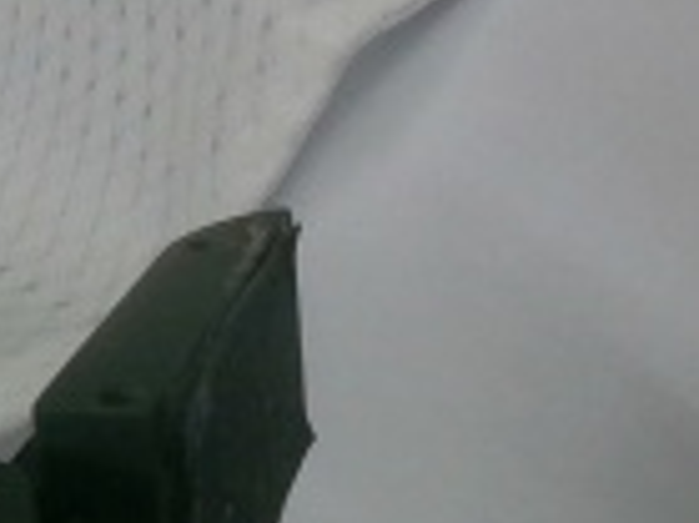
The z-distance from the camera to the point at (550, 118) is 16.4 cm.
From the camera's viewpoint, the closer of the point at (610, 108) and the point at (82, 103) is the point at (610, 108).
From the viewpoint of this photo, the point at (560, 183) is 15.8 cm away.
Of the point at (228, 460) and the point at (621, 7), the one with the larger depth is the point at (621, 7).
